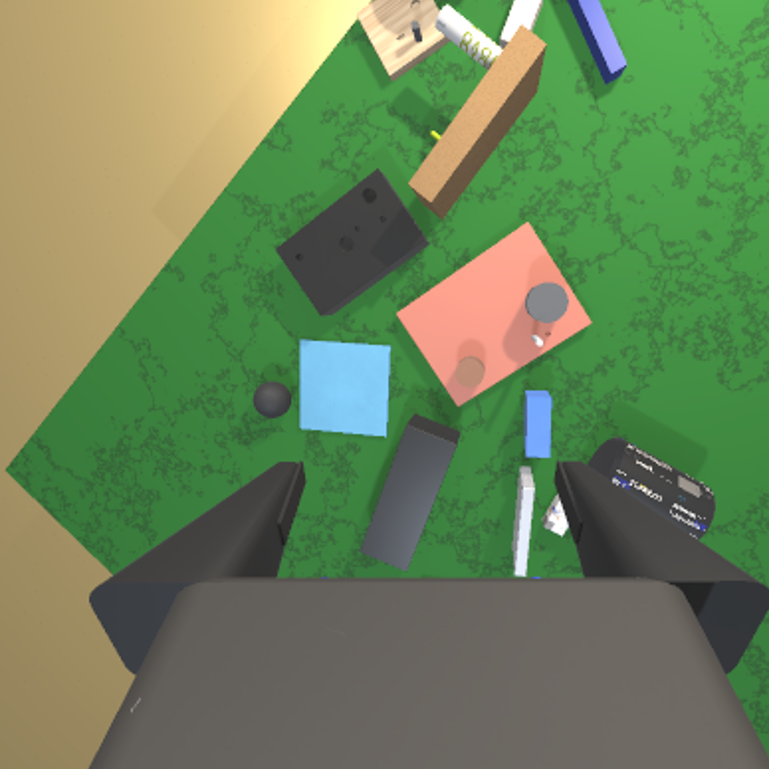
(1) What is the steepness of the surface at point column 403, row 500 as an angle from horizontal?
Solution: 0 degrees
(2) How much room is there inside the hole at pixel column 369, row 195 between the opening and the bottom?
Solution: 1.2 centimeters
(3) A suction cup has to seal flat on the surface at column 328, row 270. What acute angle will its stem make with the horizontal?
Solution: 90 degrees
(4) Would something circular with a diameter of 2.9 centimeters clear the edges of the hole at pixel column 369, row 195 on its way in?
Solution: no
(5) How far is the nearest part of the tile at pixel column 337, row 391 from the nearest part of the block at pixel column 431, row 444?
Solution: 2.1 centimeters
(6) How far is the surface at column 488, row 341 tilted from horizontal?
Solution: 0 degrees
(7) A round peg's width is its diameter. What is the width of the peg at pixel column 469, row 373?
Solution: 3.0 centimeters
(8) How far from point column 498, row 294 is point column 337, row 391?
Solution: 21.5 centimeters
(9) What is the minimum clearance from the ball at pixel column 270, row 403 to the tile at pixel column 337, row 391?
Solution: 1.0 centimeters
